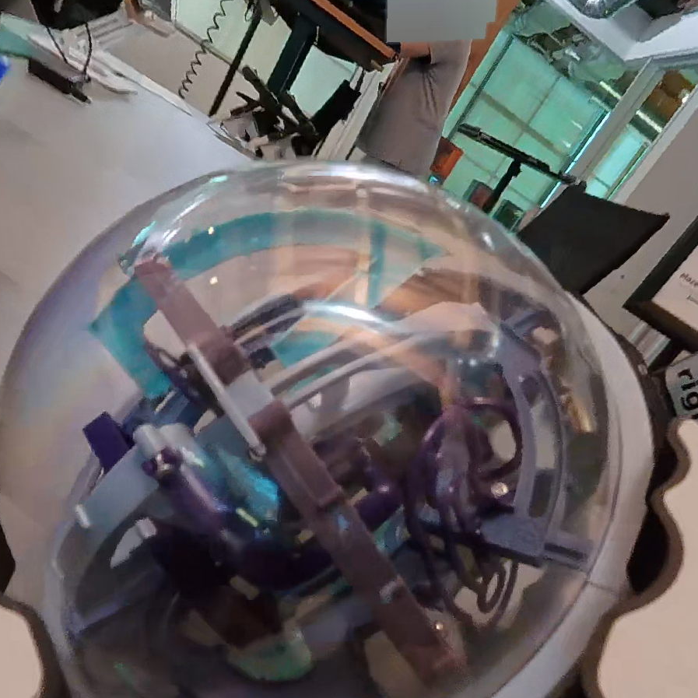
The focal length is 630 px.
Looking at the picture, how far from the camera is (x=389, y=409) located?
0.391 ft

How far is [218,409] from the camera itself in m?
0.12

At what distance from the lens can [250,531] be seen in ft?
0.36

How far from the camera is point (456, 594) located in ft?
0.36

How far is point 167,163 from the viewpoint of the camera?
0.91 m

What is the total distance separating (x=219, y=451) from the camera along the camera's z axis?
112mm

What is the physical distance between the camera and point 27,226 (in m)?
0.43
